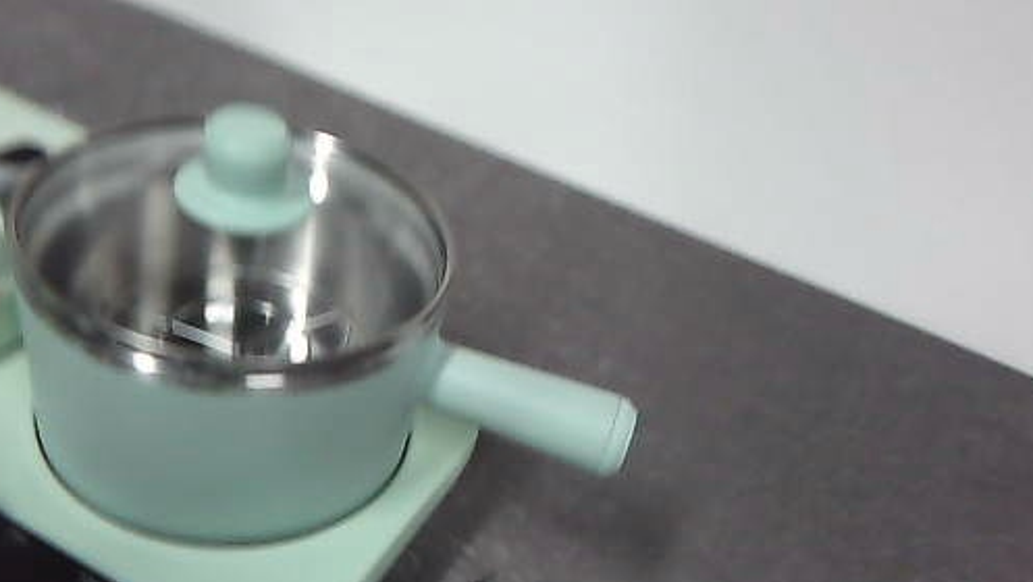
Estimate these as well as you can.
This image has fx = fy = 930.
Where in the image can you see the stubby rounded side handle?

(x=535, y=410)

